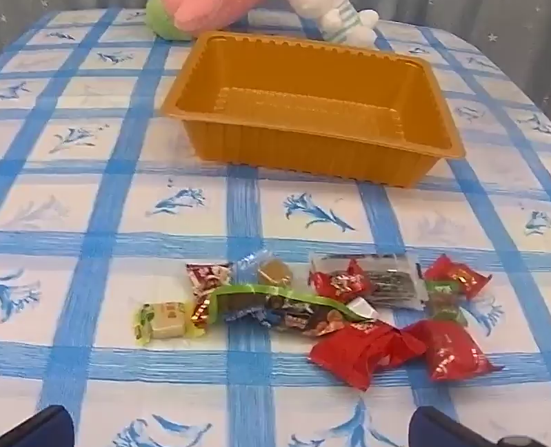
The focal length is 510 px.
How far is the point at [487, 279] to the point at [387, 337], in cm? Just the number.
12.3
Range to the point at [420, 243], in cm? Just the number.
43.3
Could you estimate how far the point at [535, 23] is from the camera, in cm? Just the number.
97.0
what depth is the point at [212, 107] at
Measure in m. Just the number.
0.565
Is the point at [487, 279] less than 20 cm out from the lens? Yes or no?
no
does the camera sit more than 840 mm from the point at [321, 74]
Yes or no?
no
